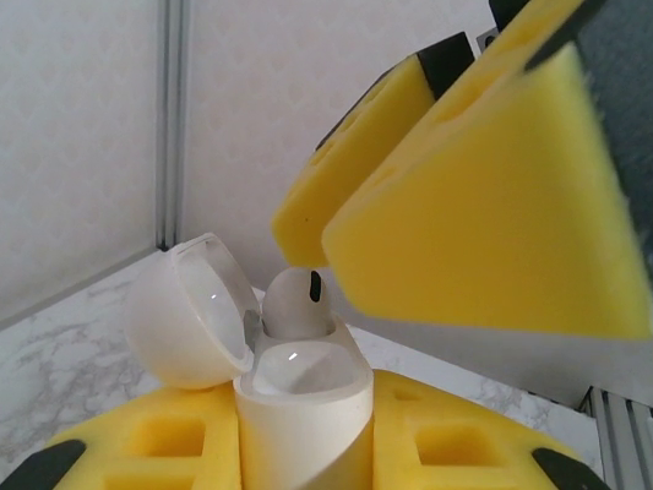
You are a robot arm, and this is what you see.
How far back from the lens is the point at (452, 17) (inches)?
23.5 inches
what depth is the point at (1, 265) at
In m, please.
0.592 meters
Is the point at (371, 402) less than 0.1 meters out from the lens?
yes
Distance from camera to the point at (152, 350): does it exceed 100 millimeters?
no
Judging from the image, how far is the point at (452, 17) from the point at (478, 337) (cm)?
44.5 centimeters
